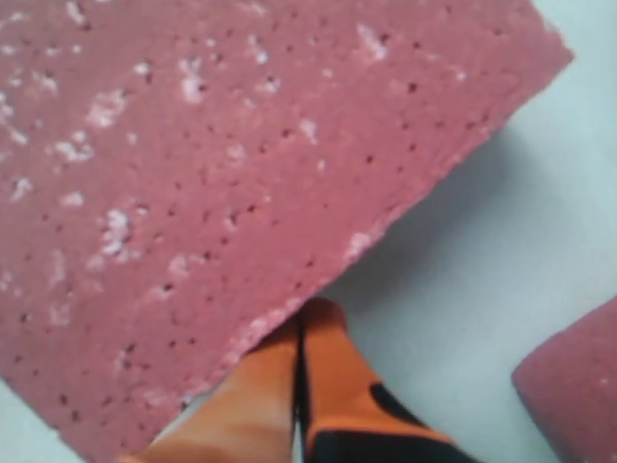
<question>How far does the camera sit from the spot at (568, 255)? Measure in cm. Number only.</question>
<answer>13.8</answer>
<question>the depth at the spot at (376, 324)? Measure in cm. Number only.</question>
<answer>14.2</answer>
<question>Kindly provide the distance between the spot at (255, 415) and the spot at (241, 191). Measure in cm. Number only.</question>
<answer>3.8</answer>
